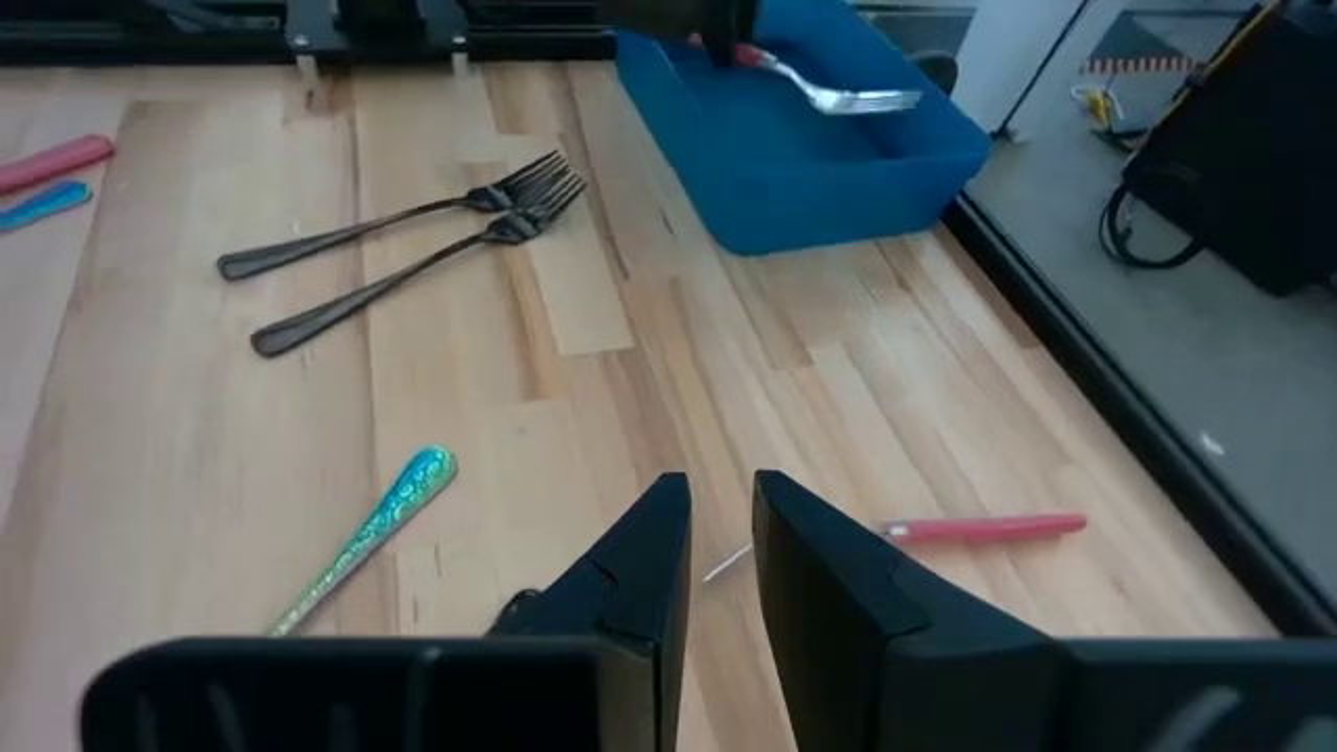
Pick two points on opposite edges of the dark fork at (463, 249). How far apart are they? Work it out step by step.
Physical size ≈ 21.2 cm
Edges: (260, 352), (583, 190)
Size in pixels = √((583 - 260)² + (352 - 190)²) = 361 px
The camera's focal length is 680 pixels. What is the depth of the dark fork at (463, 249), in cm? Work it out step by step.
Depth = focal length · physical size / size in pixels = 680 · 21.2 / 361 = 39.9 cm
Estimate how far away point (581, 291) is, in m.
0.387
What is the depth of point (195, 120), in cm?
43.4
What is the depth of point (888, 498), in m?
0.331
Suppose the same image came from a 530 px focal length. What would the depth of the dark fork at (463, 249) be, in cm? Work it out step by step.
Depth = focal length · physical size / size in pixels = 530 · 21.2 / 361 = 31.1 cm
